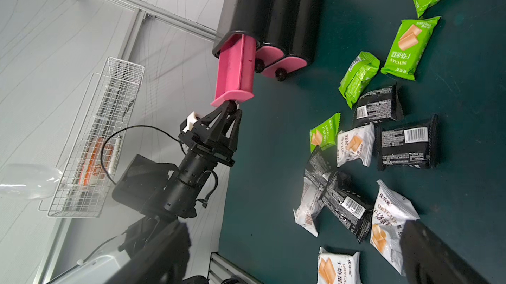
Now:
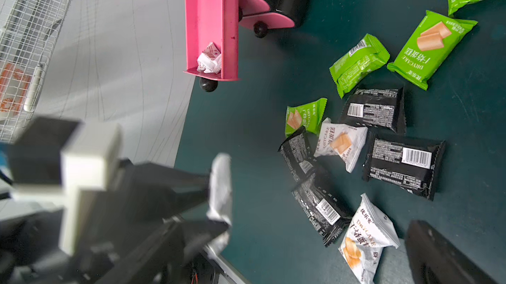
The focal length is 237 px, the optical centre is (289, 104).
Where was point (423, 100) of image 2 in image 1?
[414, 89]
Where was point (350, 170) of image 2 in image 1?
[366, 164]
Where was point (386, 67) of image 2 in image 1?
[380, 71]
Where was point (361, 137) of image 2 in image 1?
[369, 133]
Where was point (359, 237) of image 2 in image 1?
[382, 220]
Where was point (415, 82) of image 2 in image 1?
[404, 76]
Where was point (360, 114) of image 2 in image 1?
[365, 114]
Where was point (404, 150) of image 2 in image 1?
[405, 132]
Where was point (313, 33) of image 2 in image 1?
[322, 66]
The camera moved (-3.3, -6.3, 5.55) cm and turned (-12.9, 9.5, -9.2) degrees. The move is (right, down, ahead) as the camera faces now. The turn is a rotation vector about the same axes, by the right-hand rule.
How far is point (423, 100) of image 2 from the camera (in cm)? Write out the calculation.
Same point in image 1: (414, 89)
Lens distortion: small
Without the rotation = (414, 89) rotated by (12.9, -9.5, 9.2) degrees = (375, 54)
Parallax in x = 375 - 423 = -48 px
Pixels from centre = 375 - 289 = 86 px
Depth = (focal length * move right - pixels from centre * move ahead) / parallax = (237 * (-3.3) - 86 * 5.55) / (-48) = (-782.1 - 477.3) / (-48) = -1259.4 / (-48) = 26.2 cm
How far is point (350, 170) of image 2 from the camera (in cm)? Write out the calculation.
Same point in image 1: (366, 164)
Lens distortion: small
Without the rotation = (366, 164) rotated by (12.9, -9.5, 9.2) degrees = (317, 116)
Parallax in y = 116 - 170 = -54 px
Pixels from centre = 116 - 104 = 12 px
Depth = (focal length * move down - pixels from centre * move ahead) / parallax = (237 * (-6.3) - 12 * 5.55) / (-54) = (-1493.1 - 66.6) / (-54) = -1559.7 / (-54) = 28.9 cm
